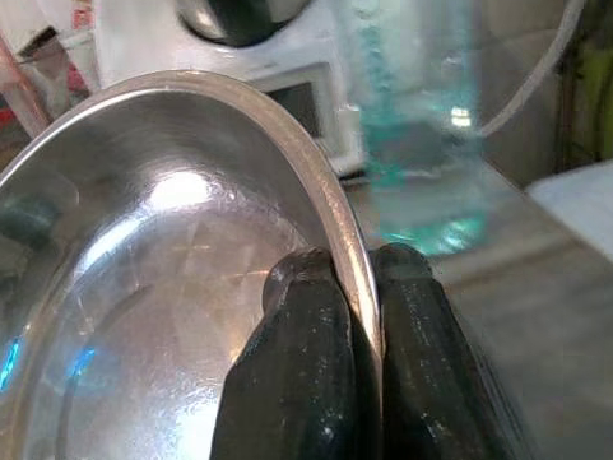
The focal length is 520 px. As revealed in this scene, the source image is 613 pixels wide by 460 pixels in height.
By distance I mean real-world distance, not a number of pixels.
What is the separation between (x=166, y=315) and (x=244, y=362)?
91mm

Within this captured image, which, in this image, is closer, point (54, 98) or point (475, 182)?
point (475, 182)

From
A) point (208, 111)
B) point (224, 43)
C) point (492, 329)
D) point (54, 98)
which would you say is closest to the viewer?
point (208, 111)

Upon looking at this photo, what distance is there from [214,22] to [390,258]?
386 millimetres

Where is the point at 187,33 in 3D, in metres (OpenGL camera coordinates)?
(-0.102, 0.168, -0.453)

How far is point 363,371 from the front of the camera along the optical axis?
0.07 m

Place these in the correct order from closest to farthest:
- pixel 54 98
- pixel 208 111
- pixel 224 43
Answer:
1. pixel 208 111
2. pixel 224 43
3. pixel 54 98

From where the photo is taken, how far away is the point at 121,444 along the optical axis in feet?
0.47

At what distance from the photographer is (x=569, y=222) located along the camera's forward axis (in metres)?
0.30

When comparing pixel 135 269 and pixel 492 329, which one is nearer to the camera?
pixel 135 269

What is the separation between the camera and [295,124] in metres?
0.10

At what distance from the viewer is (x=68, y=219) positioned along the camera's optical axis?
0.17m

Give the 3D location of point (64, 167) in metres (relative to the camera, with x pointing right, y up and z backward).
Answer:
(-0.073, 0.019, -0.160)

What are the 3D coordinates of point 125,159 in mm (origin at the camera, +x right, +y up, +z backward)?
(-54, 21, -156)

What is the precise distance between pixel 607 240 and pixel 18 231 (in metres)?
0.28

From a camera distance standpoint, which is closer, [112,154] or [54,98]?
[112,154]

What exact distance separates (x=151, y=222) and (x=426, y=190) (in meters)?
0.15

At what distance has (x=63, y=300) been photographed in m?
0.18

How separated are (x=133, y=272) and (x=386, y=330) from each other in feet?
0.38

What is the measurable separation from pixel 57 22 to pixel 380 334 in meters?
0.66

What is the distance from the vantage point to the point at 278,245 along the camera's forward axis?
0.13 metres

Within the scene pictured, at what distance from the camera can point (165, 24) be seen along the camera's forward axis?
0.46 m

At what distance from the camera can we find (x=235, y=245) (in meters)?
0.14
